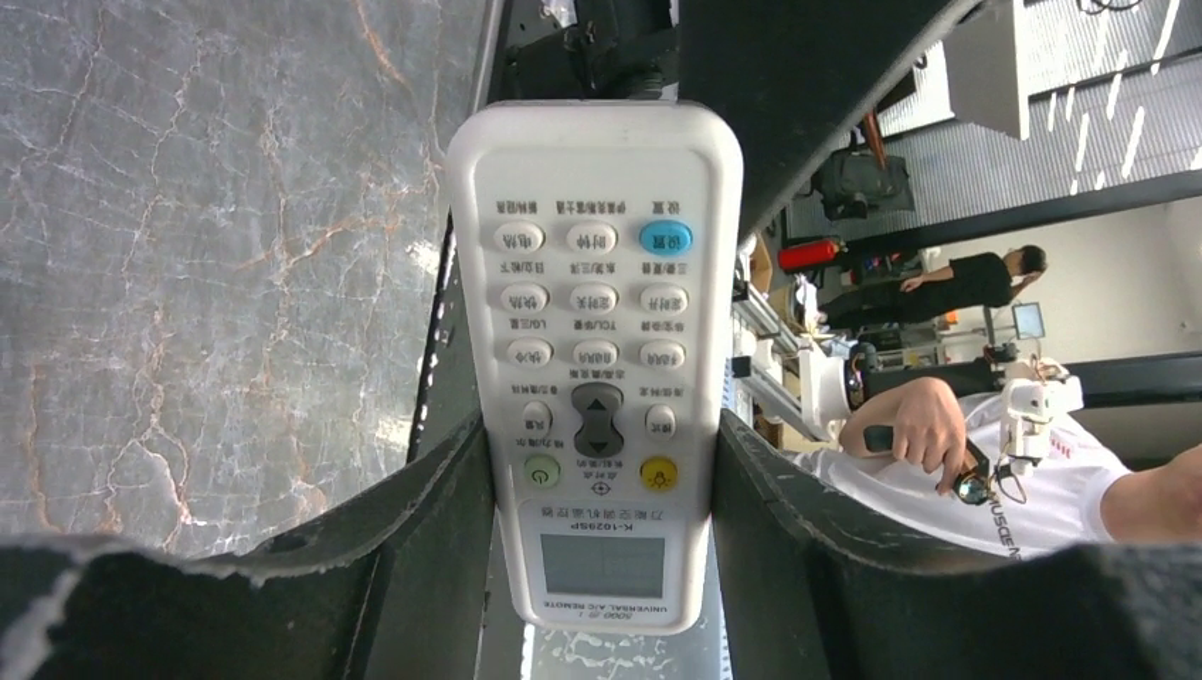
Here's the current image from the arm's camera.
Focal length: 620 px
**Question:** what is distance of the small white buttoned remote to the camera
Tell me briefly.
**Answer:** Looks like 99 millimeters.

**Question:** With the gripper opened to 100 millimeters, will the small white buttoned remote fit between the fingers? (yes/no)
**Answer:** yes

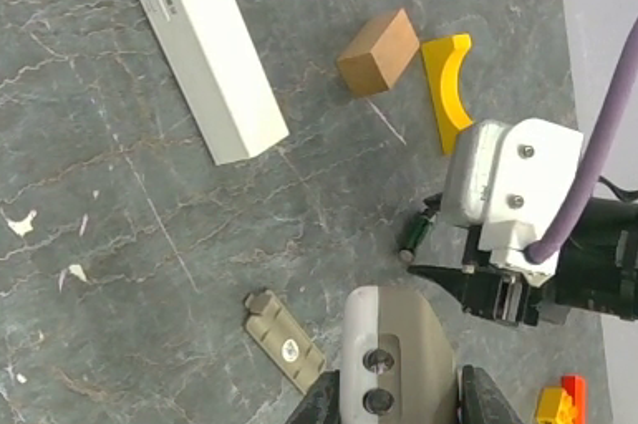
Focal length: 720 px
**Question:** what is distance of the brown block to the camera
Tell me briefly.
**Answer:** Looks like 386 millimeters.

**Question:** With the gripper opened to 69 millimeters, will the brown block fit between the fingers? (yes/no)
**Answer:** yes

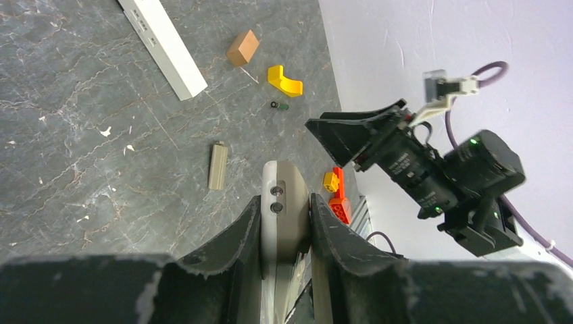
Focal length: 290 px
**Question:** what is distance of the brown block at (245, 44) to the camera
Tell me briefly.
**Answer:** Looks like 406 millimeters.

